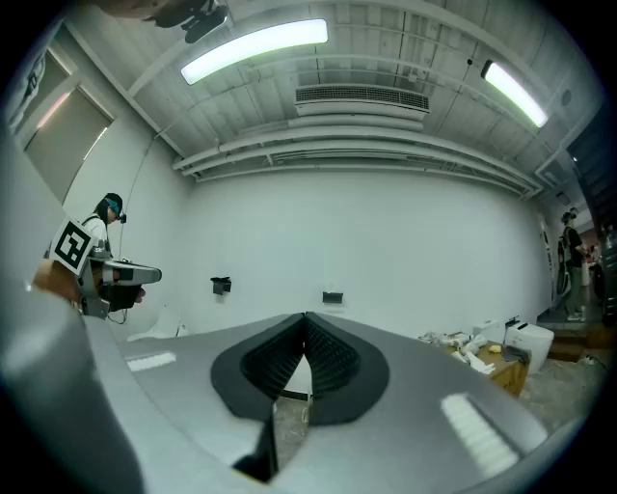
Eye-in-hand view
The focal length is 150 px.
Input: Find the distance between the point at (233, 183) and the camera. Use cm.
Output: 203
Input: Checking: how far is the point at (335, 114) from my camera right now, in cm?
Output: 124
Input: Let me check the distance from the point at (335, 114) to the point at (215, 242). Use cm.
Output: 214
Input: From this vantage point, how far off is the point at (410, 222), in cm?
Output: 147
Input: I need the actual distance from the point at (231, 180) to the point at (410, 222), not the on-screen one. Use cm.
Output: 256
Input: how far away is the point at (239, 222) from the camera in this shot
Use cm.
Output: 180
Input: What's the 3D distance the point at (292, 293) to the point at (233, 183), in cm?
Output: 185
